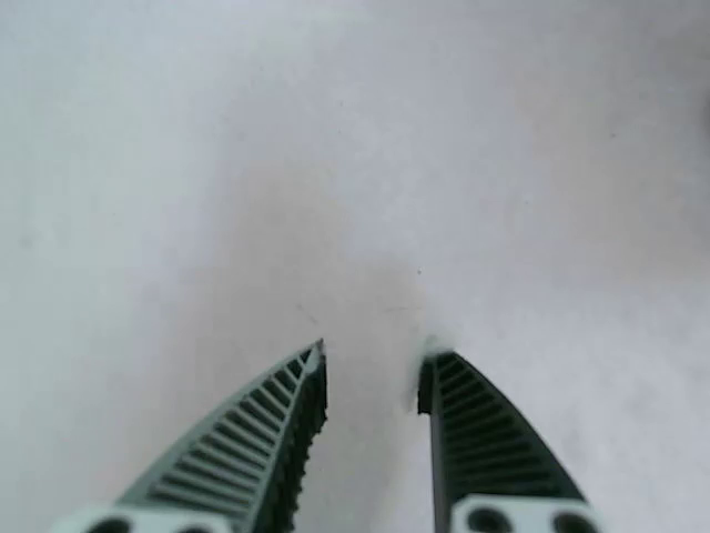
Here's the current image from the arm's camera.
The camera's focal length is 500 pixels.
Operator: does pixel <482, 193> sit further than 300 millimetres away from the lens
(yes/no)
Robot: no
Operator: Compute the depth of pixel <163, 214> in camera coordinates.
Robot: 193 millimetres
Operator: Estimate the real-world distance between pixel <553, 495> and pixel <163, 214>.
Robot: 163 millimetres
Operator: Which is farther from the spot the photo was taken from, pixel <216, 183> or pixel <581, 228>?
Robot: pixel <216, 183>
Operator: Now determine: pixel <294, 103> or pixel <553, 495>, which is farther from the camera?
Robot: pixel <294, 103>
Operator: What's the straight distance from pixel <152, 362> over to pixel <482, 193>?
Robot: 121 millimetres
